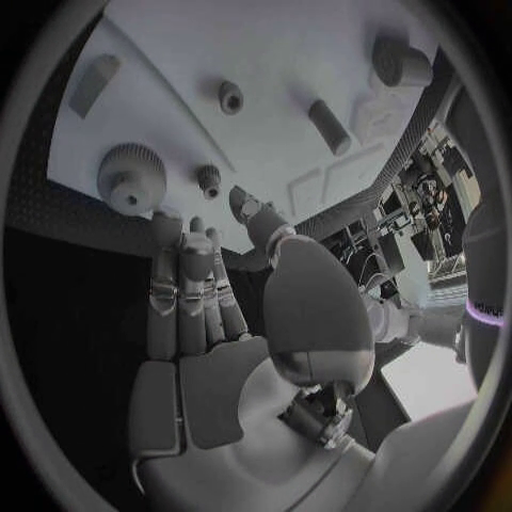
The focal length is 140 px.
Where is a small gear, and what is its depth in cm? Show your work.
Position in the image: (208, 178)
Edges: (208, 164), (208, 198)
Size in pixels = 198 - 164 = 34 px
Actual size ≈ 2.7 cm
Depth = focal length · actual size / size in pixels = 140 · 2.7 / 34 = 11.1 cm
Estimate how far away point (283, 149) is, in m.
0.121
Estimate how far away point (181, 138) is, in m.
0.087
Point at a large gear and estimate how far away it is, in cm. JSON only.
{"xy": [130, 176], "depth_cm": 7.4}
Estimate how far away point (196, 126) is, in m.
0.085
